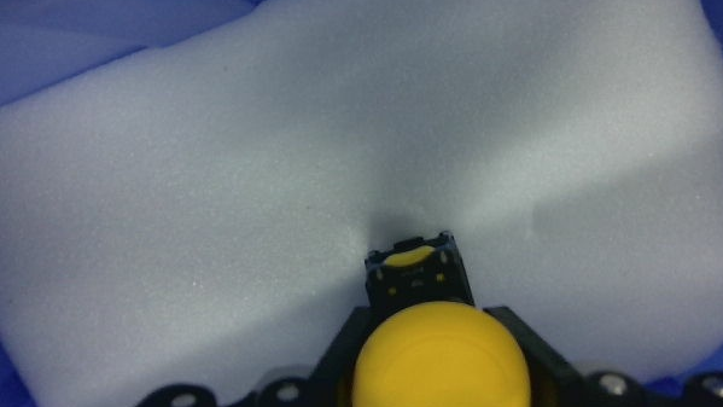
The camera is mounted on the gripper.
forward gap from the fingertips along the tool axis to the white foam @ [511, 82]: 0.04 meters.
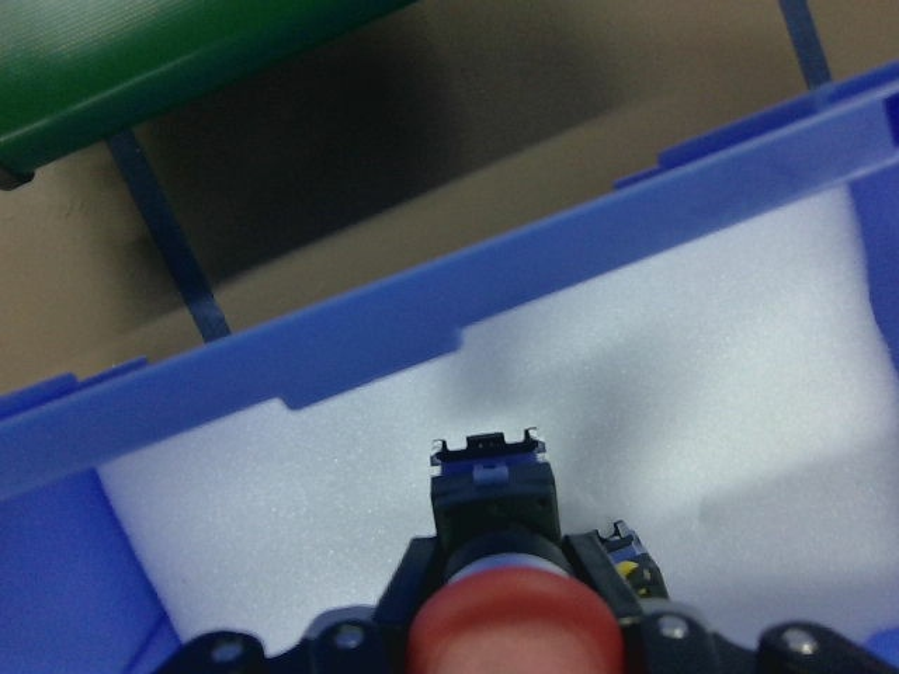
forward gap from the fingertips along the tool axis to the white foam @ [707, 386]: 0.07 meters.
